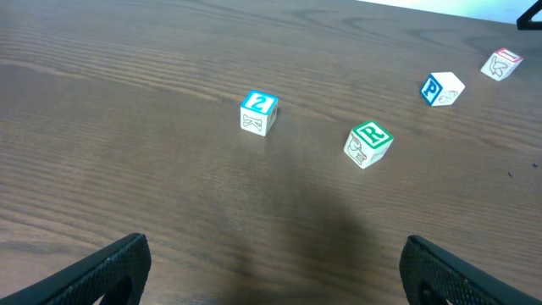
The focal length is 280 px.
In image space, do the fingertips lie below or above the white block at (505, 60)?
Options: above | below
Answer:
below
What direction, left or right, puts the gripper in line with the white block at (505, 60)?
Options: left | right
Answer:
right
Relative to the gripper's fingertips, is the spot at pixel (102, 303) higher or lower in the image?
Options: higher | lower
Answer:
lower
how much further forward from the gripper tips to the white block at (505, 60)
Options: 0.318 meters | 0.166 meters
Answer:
0.318 meters
